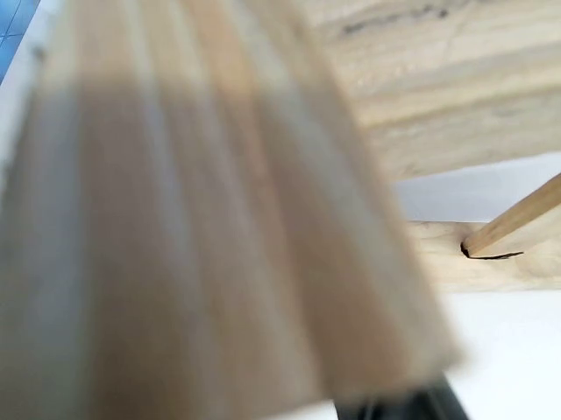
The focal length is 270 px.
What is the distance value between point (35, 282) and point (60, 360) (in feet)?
0.121

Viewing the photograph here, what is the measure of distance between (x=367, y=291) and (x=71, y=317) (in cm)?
10.6

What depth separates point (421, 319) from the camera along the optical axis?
9.2 cm

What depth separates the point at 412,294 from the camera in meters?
0.097

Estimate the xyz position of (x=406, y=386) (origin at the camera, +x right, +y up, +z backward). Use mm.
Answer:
(31, -37, -64)

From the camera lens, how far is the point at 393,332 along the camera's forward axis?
0.085 metres

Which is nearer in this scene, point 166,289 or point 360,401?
point 360,401

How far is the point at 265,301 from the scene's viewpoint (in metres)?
0.095

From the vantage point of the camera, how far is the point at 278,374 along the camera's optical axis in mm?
81

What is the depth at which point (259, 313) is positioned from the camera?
9.2 cm

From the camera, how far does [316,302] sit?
0.093 meters

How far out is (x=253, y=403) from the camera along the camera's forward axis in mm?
78

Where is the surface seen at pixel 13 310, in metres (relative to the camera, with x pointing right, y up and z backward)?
(-0.101, -0.030, -0.100)

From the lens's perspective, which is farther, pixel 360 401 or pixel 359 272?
pixel 359 272

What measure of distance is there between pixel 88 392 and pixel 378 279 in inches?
4.01

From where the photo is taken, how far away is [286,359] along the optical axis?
0.272 ft

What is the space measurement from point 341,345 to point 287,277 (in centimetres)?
2.9

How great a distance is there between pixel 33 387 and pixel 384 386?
110 millimetres

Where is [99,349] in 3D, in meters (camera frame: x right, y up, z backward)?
(-0.059, -0.040, -0.089)

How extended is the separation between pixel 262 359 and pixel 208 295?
1.17 inches
